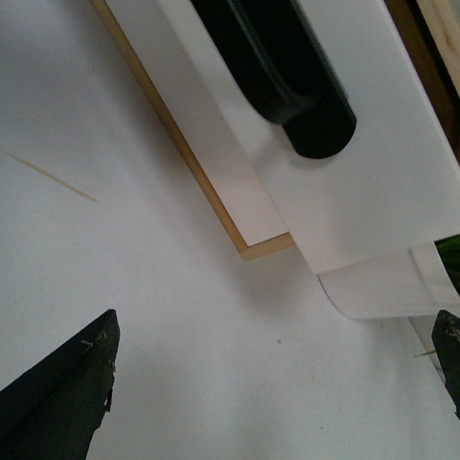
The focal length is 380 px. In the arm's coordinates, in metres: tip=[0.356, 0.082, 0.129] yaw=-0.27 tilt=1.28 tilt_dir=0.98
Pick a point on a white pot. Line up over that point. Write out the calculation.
White pot: pixel (391, 282)
Where the gripper would land: (23, 399)
Error right in the picture ~ 0.266 m
Error up in the picture ~ 0.138 m
Picture right, in the arm's axes = (cos(yaw), sin(yaw)) = (cos(-0.27), sin(-0.27)) = (0.964, -0.267)
Picture up, in the arm's axes = (-sin(yaw), cos(yaw)) = (0.267, 0.964)
Move = error right * picture right + error up * picture up = 0.266 * (0.964, -0.267) + 0.138 * (0.267, 0.964) = (0.293, 0.062) m
Target = tip + move = (0.356, 0.082) + (0.293, 0.062) = (0.649, 0.144) m
Length of the move = sqrt(0.293**2 + 0.062**2) = 0.299 m
Lined up already (within 0.02 m)? 0.299 >= 0.02, so no
